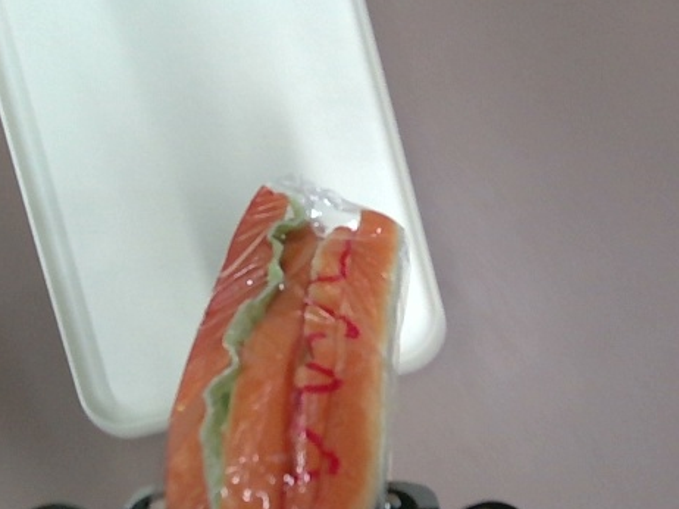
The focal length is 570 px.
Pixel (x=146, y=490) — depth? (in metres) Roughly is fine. 0.42
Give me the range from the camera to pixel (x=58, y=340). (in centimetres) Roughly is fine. 41
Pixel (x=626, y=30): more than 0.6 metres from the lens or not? Nope
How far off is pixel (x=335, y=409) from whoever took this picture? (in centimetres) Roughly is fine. 11
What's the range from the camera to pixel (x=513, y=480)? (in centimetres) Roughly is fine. 41
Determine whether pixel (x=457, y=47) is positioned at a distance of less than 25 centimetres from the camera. Nope
